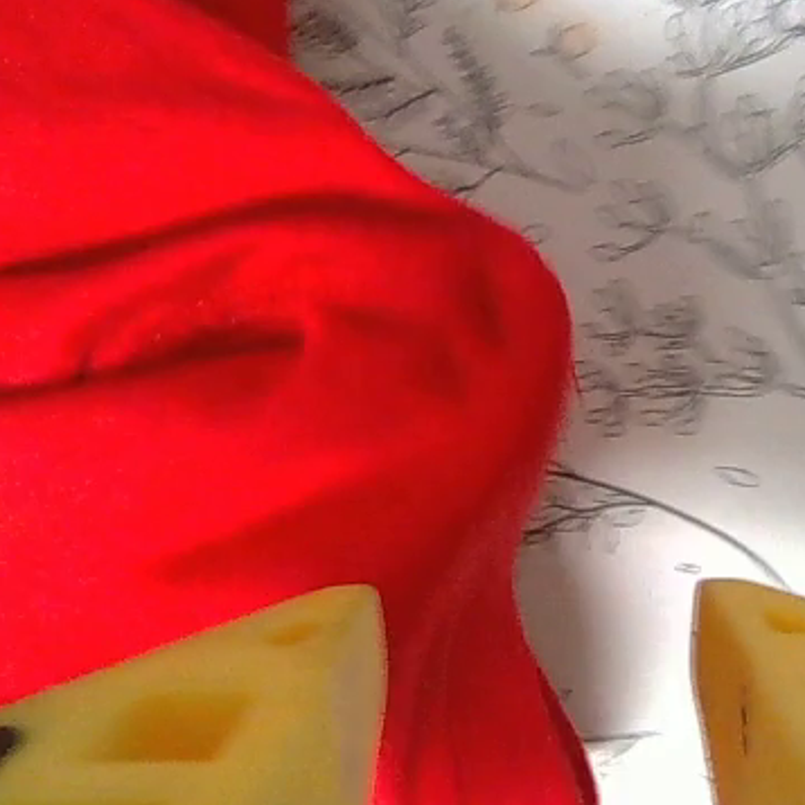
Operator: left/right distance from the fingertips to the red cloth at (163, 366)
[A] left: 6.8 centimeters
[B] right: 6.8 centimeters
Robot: A
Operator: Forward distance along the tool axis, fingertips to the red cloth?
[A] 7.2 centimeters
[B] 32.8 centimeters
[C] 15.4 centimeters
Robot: A
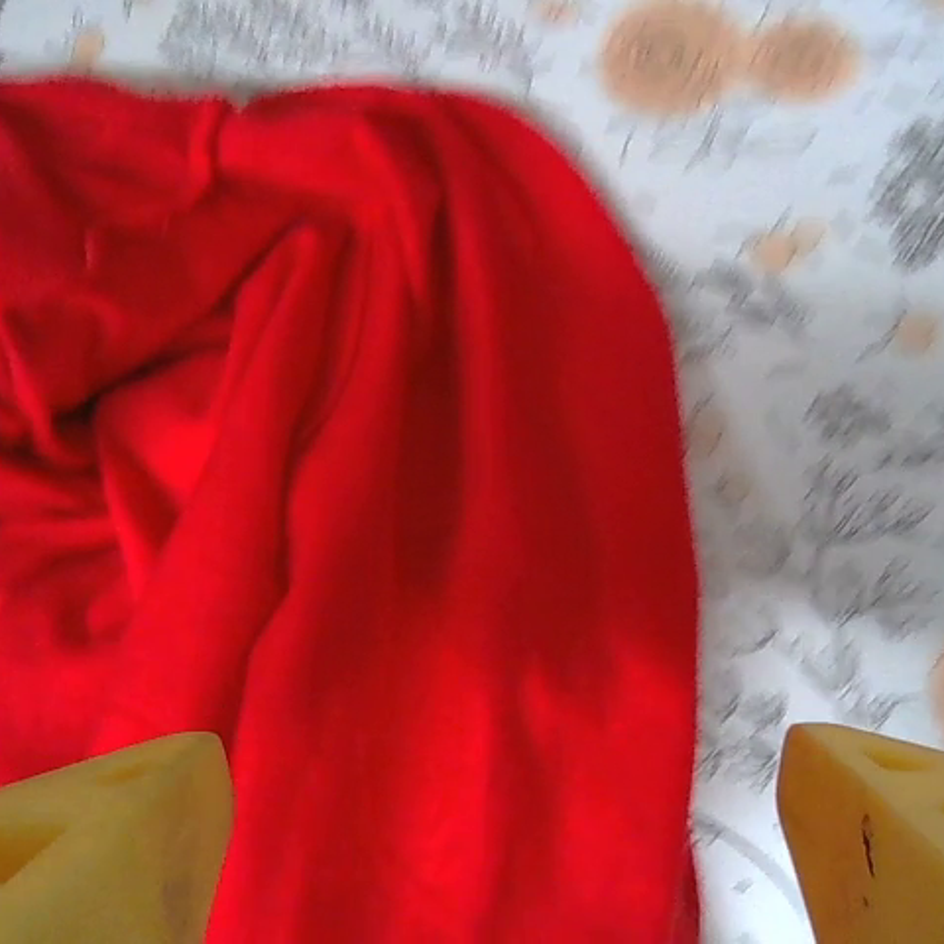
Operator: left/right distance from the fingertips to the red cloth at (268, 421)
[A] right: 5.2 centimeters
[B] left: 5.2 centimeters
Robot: B
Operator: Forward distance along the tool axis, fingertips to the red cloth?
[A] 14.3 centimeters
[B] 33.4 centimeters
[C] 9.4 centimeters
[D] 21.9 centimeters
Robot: C
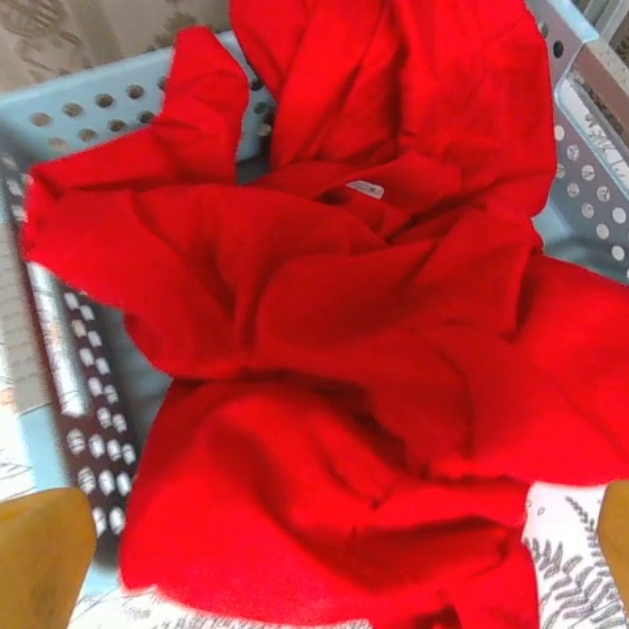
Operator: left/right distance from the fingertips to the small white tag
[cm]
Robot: Right: 1.2 centimeters
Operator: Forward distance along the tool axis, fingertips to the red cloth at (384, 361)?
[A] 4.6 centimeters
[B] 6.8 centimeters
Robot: B
